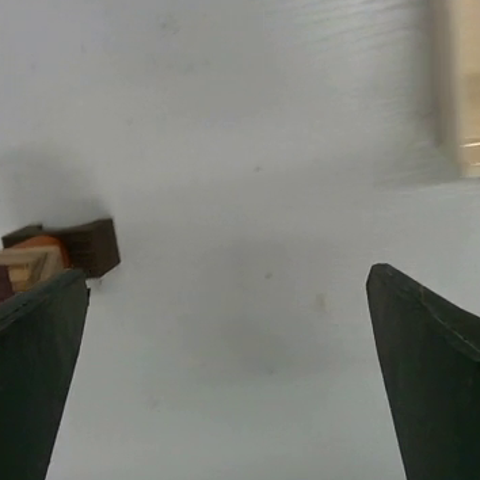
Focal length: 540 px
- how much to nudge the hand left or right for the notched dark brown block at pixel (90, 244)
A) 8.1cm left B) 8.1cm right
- A
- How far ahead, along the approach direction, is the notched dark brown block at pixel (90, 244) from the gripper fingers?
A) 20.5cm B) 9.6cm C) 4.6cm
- B
